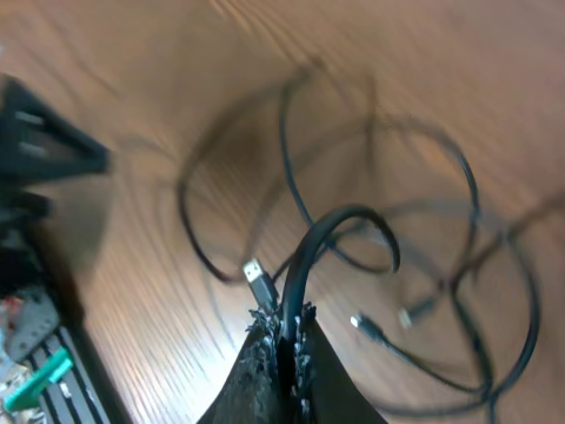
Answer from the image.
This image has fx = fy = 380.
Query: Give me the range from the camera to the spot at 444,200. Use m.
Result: Approximately 0.352 meters
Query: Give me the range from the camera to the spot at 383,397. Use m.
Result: Approximately 0.313 meters
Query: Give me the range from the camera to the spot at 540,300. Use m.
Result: Approximately 0.304 meters
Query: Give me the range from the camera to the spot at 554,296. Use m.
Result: Approximately 0.302 meters
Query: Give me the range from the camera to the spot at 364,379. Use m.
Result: Approximately 0.321 meters
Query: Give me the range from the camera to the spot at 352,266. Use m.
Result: Approximately 0.356 meters
